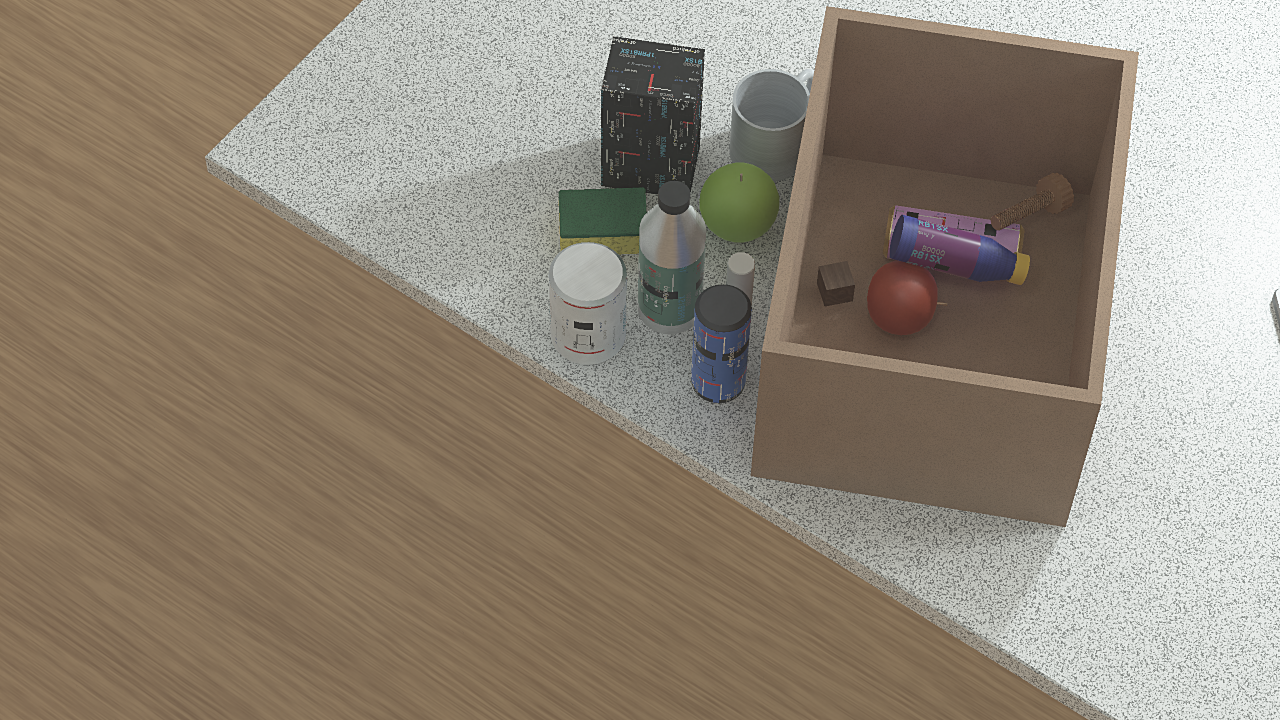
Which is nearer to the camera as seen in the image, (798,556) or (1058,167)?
(1058,167)

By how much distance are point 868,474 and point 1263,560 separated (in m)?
0.377

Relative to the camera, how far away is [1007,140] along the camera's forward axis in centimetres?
276.8

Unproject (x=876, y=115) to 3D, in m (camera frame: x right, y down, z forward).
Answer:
(0.236, -0.244, 2.772)

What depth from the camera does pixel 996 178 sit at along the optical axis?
282.3 cm

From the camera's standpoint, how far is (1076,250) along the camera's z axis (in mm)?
2781

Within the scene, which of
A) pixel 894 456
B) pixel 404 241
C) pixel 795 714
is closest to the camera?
pixel 894 456

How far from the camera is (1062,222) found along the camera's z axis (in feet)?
9.185

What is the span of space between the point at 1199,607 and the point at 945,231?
429mm

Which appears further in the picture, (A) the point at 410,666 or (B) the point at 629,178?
(A) the point at 410,666

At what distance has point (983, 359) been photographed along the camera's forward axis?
2710mm

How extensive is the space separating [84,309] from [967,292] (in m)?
1.332

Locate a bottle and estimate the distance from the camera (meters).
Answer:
[671, 261], 2.619 meters

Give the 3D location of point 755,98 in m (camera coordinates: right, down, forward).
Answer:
(0.117, -0.266, 2.827)

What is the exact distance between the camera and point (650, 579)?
338.3cm

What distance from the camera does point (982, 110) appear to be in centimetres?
273.6

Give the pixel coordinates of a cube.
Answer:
(835, 283)

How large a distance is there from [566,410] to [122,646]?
62.4 centimetres

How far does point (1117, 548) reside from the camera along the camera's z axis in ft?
8.539
